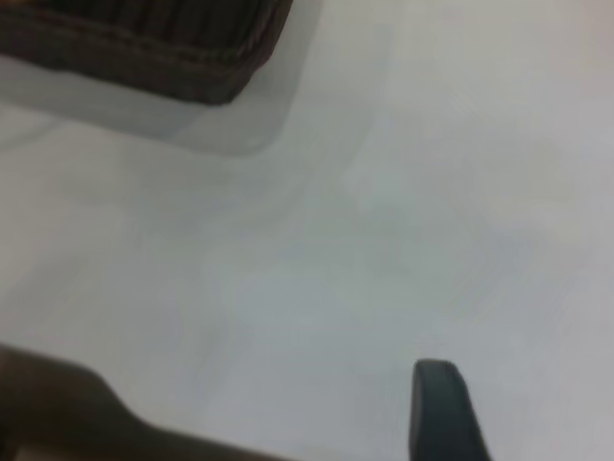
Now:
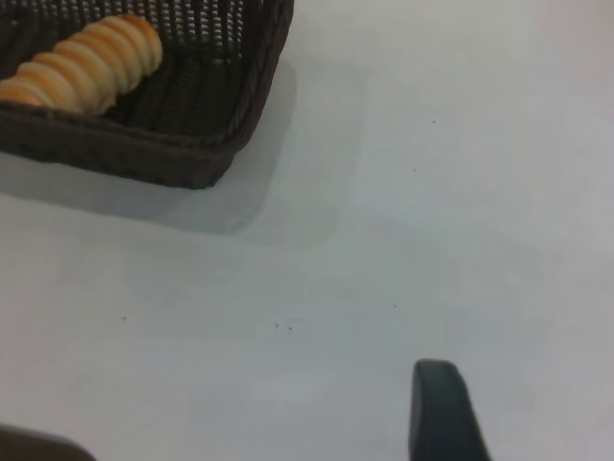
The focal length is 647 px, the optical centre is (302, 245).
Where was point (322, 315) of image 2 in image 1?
[342, 244]
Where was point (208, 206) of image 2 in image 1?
[226, 124]
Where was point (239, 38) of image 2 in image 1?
out of view
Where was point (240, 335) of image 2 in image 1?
[257, 262]
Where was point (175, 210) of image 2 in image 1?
[191, 127]
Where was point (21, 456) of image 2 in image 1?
[37, 375]
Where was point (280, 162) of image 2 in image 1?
[304, 77]
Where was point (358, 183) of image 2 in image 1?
[387, 102]
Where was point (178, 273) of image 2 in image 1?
[194, 195]
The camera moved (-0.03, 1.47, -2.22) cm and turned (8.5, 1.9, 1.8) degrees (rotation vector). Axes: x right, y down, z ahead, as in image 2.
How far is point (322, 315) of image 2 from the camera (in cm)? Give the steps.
Same point in image 1: (342, 244)
Lens distortion: small
Corrected for the turn = (342, 244) rotated by (-8.5, -1.9, -1.8) degrees = (322, 340)
Disparity in y = 340 - 315 = 25 px
Pixels from centre = 340 - 245 = 95 px
Depth = (focal length × move down - pixels from centre × move ahead) / disparity = (647 × 1.47 - 95 × (-2.22)) / 25 = (951.09 - (-210.9)) / 25 = 1161.99 / 25 = 46.5 cm
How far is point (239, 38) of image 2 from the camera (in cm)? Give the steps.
Same point in image 1: out of view, so can't triangulate
Estimated depth ≈ 56.7 cm
